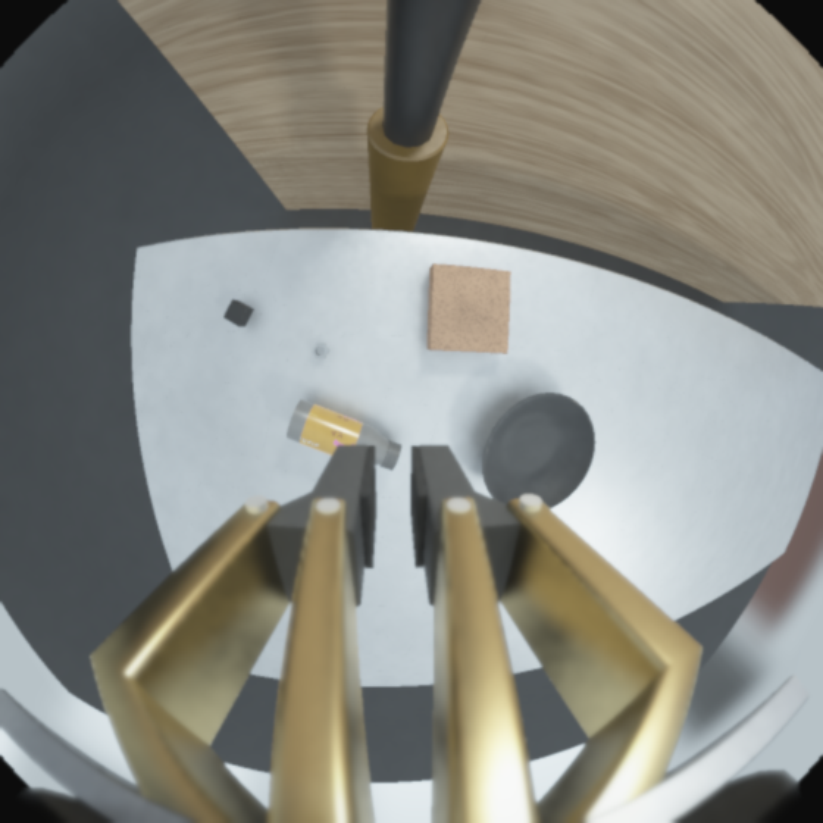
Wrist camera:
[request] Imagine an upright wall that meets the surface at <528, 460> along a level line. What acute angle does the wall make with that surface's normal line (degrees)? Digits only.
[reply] 0
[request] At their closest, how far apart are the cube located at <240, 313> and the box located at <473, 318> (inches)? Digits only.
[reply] 7
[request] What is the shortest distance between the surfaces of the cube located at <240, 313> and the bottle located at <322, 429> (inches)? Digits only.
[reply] 4
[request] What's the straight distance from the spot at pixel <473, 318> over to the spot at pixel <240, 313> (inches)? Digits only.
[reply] 9
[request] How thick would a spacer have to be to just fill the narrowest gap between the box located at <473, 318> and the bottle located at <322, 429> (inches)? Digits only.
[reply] 4
